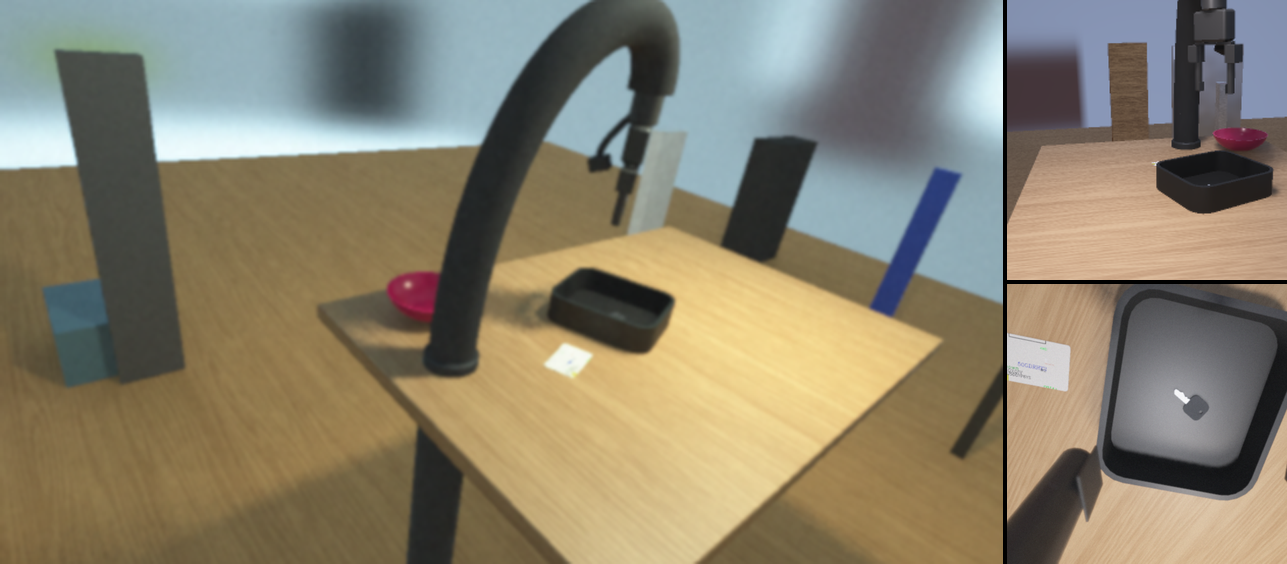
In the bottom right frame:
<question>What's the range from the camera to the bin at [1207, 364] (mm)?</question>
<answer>273 mm.</answer>
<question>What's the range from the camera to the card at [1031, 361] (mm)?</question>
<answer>286 mm.</answer>
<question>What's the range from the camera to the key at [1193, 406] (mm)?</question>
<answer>288 mm.</answer>
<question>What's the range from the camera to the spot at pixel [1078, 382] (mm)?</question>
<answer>292 mm.</answer>
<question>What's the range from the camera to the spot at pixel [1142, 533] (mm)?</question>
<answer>369 mm.</answer>
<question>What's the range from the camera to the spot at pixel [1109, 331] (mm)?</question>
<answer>270 mm.</answer>
